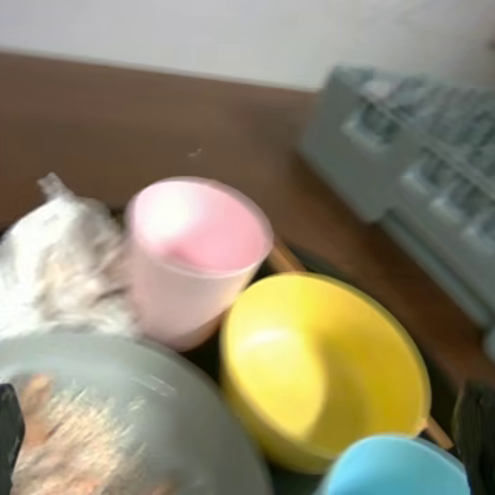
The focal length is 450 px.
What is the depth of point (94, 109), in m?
0.479
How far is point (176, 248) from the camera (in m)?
0.292
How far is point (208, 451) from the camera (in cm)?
23.1
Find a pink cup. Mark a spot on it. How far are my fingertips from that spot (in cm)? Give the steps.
Where the fingertips would meet: pixel (237, 406), depth ≈ 9.5 cm
Pink cup: pixel (200, 228), depth ≈ 28.5 cm
Forward = object depth - fingertip depth = 28.5 - 9.5 = 19.0 cm
Right of the fingertips ≈ -2.5 cm
Down from the fingertips ≈ -4.6 cm
Total distance = √(forward² + right² + down²) = √(19.0² + (-2.5)² + (-4.6)²) = 19.7 cm
